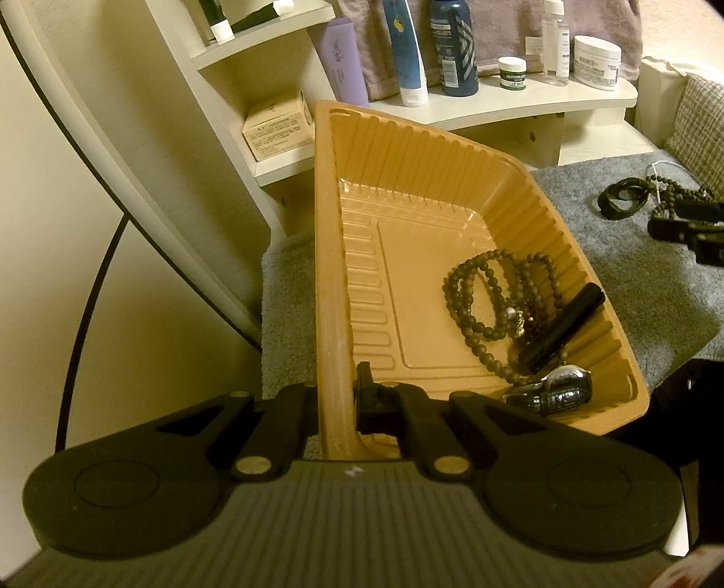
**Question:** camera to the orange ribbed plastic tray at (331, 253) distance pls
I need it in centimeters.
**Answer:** 14.7 centimetres

